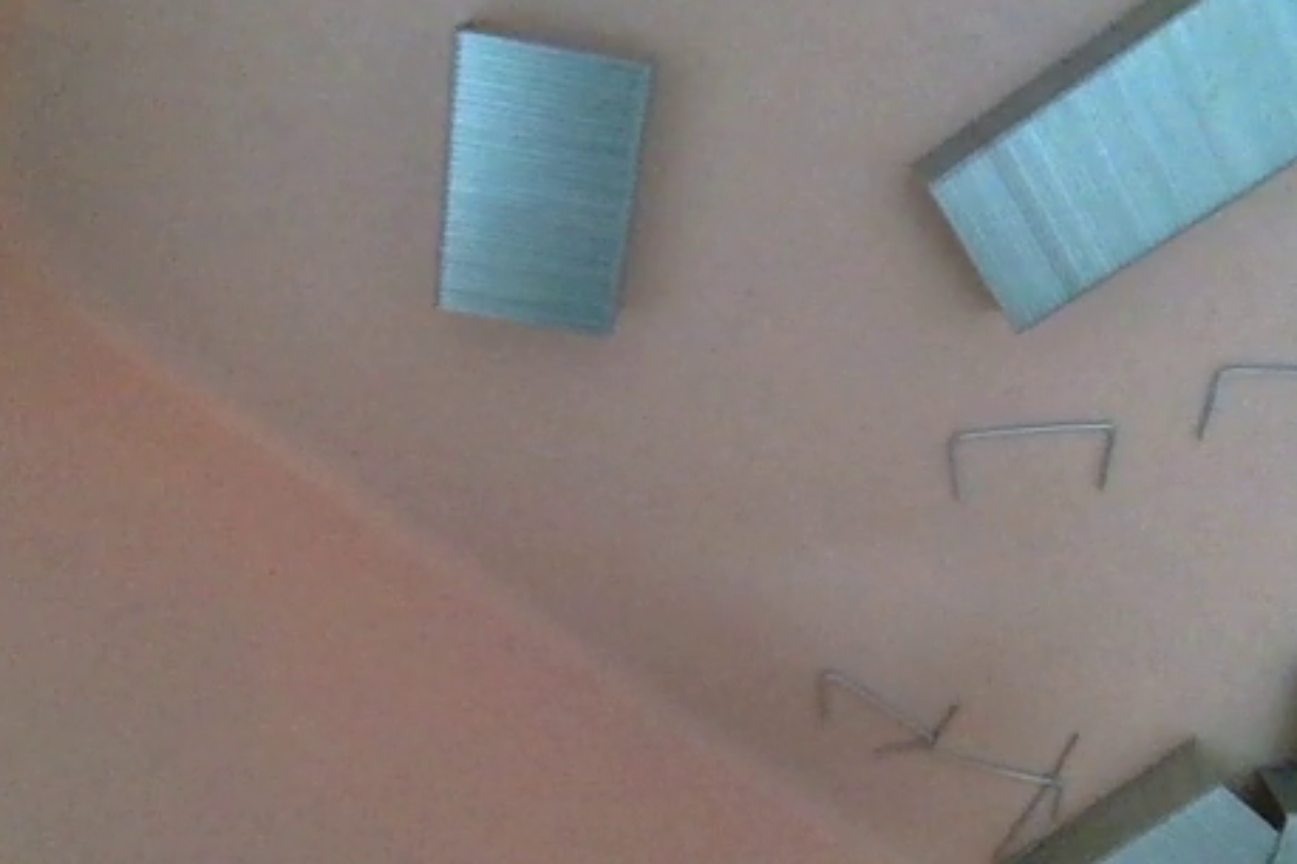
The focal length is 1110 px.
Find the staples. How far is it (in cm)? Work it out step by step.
Position in the image: (1168, 109)
Edges: (1119, 21), (1231, 202)
Size in pixels = √((1231 − 1119)² + (202 − 21)²) = 213 px
Physical size ≈ 1.4 cm
Distance = focal length × physical size / size in pixels = 1110 × 1.4 / 213 = 7.3 cm
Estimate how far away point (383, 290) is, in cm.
8.4
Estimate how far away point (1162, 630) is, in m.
0.095
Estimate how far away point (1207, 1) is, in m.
0.065
